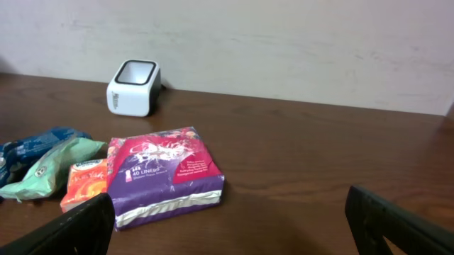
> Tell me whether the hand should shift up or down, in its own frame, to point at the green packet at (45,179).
down
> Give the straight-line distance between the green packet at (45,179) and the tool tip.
26.1 centimetres
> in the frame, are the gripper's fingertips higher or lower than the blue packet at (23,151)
lower
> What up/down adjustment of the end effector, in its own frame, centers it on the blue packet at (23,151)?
down 9.1 centimetres
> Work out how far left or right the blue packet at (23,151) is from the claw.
left 28.0 centimetres
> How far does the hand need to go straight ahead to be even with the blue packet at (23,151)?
19.8 centimetres
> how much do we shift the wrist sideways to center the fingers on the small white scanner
left 18.4 centimetres
